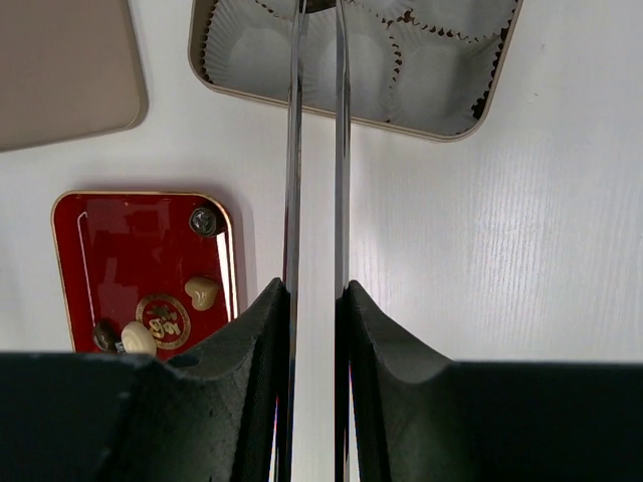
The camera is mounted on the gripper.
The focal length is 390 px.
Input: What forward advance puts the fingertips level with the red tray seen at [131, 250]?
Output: around 0.131 m
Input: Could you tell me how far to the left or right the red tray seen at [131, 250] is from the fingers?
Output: 0.166 m left
